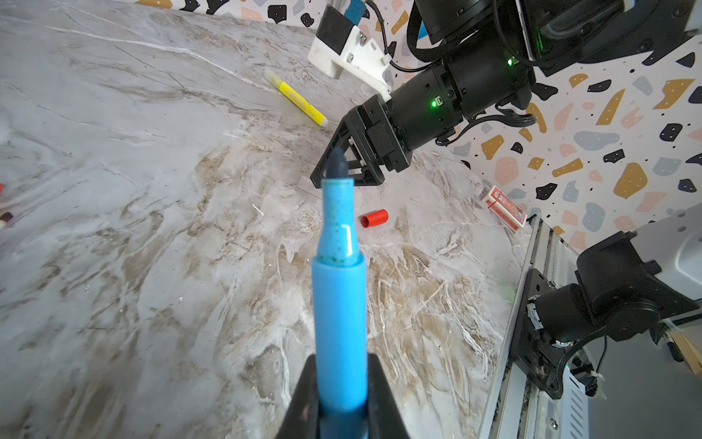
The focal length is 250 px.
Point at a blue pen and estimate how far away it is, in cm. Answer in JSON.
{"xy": [340, 261], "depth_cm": 6.1}
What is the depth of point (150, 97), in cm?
29.5
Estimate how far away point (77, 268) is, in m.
0.180
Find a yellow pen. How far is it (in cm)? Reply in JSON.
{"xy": [271, 77], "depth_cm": 41.7}
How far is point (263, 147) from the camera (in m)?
0.330
